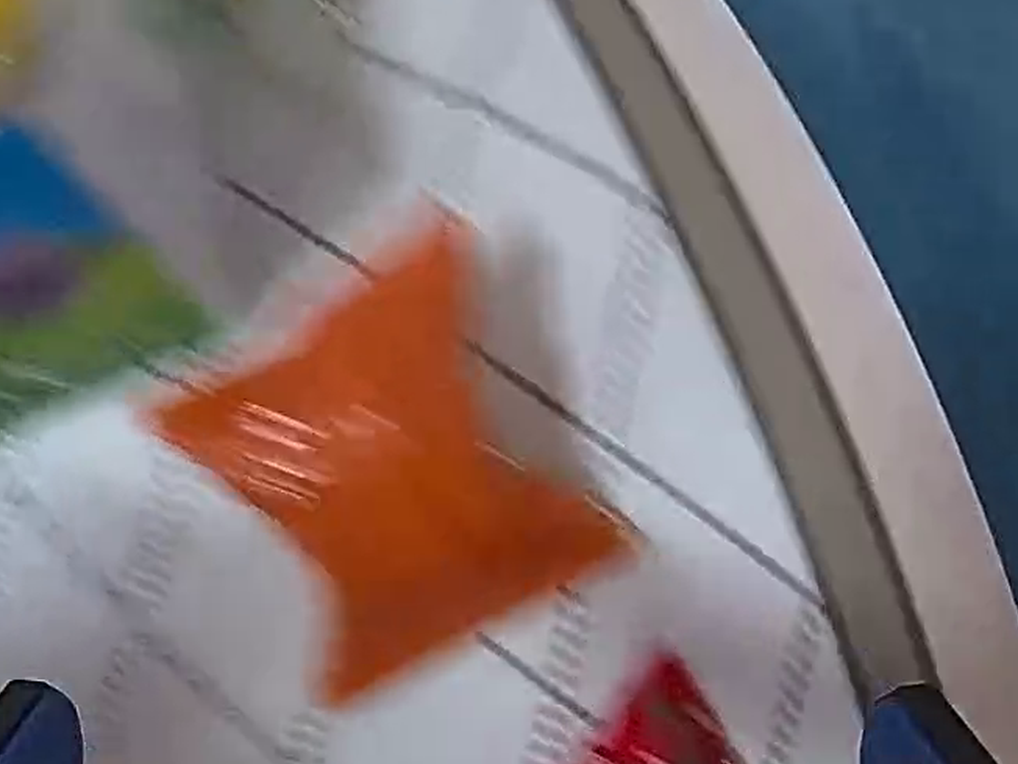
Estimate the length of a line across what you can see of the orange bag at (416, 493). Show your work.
Physical span ≈ 8.1 cm
Edge pixels: (307, 326), (494, 614)
Apparent span = √((494 - 307)² + (614 - 326)²) = 343 px
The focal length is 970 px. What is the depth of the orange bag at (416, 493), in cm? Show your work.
Depth = focal length · physical span / apparent span = 970 · 8.1 / 343 = 22.9 cm
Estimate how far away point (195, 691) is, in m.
0.245
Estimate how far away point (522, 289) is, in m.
0.252
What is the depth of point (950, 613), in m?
0.199
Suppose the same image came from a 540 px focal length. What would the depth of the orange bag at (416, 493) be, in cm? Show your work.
Depth = focal length · physical span / apparent span = 540 · 8.1 / 343 = 12.8 cm
